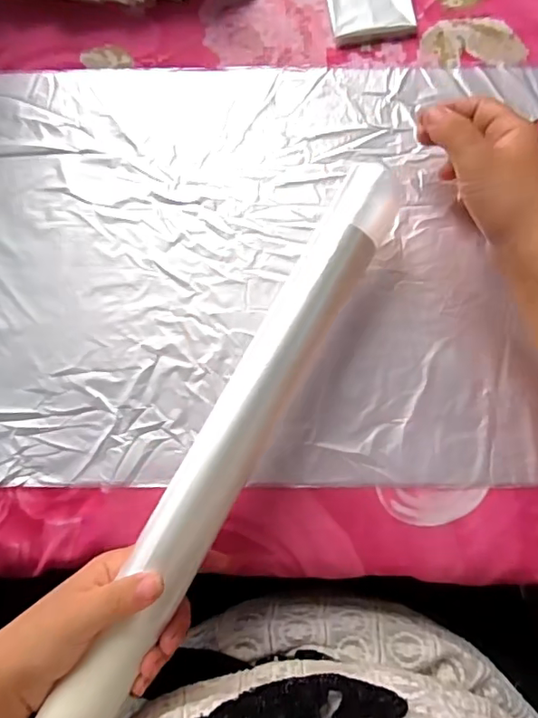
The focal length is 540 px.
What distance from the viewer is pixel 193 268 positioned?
38.9 centimetres

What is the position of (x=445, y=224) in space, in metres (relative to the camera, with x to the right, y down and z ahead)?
(0.127, -0.096, 0.381)

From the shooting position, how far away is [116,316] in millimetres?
385

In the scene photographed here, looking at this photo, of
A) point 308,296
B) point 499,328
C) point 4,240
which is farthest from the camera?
point 4,240

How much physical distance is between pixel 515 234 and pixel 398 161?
12.6cm

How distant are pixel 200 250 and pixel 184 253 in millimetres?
12

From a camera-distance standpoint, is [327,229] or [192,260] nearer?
[327,229]

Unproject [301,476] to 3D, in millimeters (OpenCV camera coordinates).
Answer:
(22, 79, 356)

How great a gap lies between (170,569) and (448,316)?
0.797ft

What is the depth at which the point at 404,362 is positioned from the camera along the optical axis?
366 mm

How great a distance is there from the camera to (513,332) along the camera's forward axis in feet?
1.194

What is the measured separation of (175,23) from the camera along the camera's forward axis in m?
0.421

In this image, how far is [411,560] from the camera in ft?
1.144

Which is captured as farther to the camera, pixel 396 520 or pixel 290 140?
pixel 290 140

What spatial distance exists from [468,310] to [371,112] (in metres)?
0.165

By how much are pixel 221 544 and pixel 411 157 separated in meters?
0.303

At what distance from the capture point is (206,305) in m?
0.384

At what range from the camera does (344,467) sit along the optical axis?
35.8 cm

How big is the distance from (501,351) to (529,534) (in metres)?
0.122

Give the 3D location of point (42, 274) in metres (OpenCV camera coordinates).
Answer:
(-0.164, -0.061, 0.396)

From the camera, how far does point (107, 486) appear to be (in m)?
0.367

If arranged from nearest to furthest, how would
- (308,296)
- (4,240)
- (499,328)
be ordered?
(308,296), (499,328), (4,240)

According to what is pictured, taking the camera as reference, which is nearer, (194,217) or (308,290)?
(308,290)
